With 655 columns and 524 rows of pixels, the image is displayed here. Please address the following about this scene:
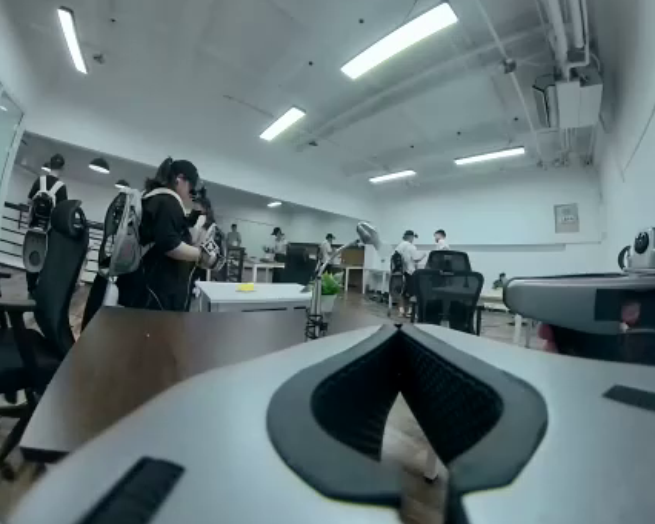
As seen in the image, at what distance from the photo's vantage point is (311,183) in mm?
5179

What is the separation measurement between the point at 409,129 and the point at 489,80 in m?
1.709

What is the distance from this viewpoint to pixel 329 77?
105.67 inches

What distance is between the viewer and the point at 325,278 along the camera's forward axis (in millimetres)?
1265

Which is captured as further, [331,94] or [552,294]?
[331,94]

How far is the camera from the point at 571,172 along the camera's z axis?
2511 mm

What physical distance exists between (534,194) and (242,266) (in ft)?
18.551

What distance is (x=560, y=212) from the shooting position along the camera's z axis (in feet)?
9.081

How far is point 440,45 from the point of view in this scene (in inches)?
64.89

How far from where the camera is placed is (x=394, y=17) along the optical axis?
1.509m

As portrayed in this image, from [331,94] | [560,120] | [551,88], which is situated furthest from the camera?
[331,94]

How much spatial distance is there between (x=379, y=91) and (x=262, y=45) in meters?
1.741

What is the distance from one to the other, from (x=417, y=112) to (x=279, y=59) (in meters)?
2.218

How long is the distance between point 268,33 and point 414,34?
1972 mm

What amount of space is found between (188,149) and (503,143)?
545.2 centimetres

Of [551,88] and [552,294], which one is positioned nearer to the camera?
[552,294]

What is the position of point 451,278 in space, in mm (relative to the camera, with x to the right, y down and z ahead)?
(824, 140, 1436)

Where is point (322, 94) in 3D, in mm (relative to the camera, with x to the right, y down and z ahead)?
(-211, -2560, 3079)

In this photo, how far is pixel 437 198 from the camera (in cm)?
465.1

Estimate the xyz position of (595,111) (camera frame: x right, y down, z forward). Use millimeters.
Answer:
(2798, -1528, 1061)

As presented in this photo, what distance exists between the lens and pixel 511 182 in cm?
342.2

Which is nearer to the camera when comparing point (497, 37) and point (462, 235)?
point (497, 37)

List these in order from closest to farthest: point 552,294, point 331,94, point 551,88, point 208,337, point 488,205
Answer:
1. point 552,294
2. point 208,337
3. point 551,88
4. point 331,94
5. point 488,205
